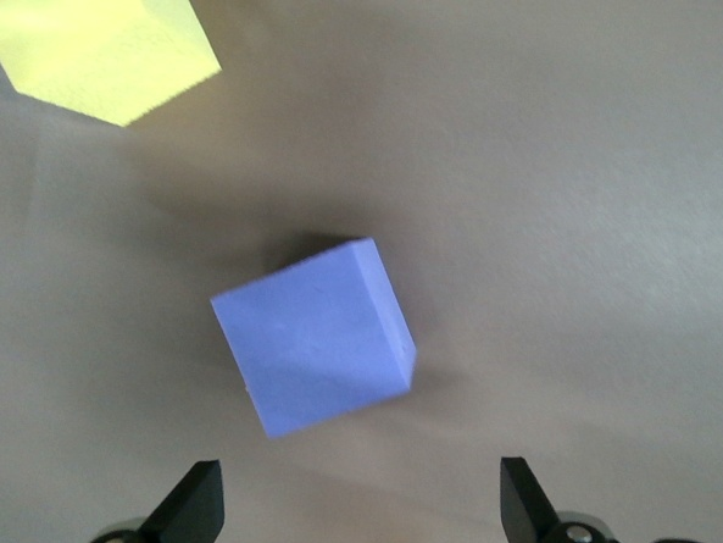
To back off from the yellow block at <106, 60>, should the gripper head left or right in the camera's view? right
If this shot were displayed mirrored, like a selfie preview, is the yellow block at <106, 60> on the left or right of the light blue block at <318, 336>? right
